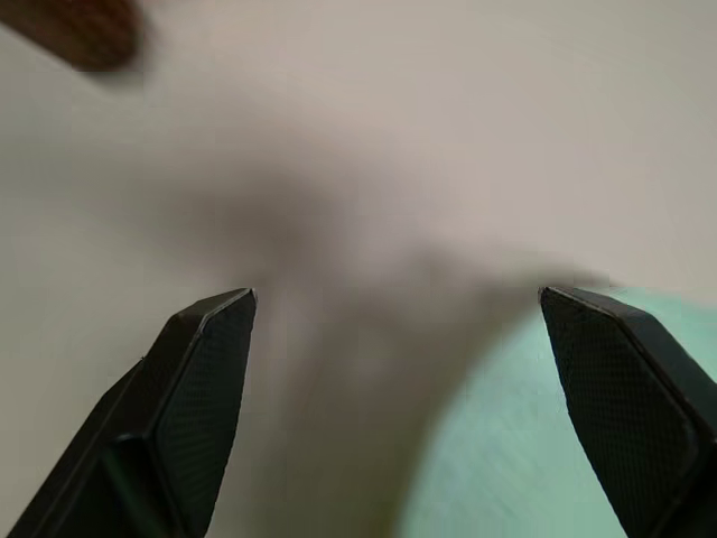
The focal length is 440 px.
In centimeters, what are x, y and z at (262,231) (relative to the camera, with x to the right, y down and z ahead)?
(-2.7, -1.1, 13.3)

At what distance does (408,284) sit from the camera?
5.66 inches

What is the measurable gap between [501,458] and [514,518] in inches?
0.59

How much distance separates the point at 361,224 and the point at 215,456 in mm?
88

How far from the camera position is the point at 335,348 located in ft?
0.42

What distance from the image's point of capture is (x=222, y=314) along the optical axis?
0.08 m

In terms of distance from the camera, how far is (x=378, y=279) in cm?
14.2

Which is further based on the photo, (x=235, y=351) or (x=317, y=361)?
(x=317, y=361)

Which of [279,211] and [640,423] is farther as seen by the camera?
[279,211]

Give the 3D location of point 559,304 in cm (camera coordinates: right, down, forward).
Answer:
(4.4, 0.8, 9.3)

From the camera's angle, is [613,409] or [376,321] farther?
[376,321]

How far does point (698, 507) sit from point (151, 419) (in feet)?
0.24

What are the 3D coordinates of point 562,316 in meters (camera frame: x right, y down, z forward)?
(0.044, 0.010, 0.092)

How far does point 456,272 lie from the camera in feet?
0.48

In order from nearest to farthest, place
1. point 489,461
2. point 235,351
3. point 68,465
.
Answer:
point 68,465 → point 235,351 → point 489,461

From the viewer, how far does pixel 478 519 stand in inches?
4.45

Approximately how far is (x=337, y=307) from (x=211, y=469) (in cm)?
6.8

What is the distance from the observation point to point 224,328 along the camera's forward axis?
81 mm

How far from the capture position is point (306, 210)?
0.461 ft

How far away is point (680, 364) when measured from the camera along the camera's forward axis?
6.4 cm

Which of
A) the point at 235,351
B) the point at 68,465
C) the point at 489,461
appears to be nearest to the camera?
the point at 68,465
